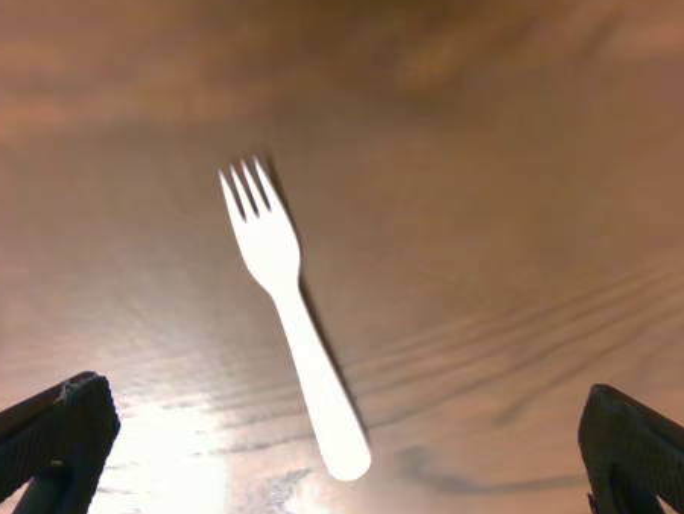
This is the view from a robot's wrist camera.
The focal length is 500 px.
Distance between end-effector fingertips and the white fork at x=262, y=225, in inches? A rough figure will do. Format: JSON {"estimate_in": 6}
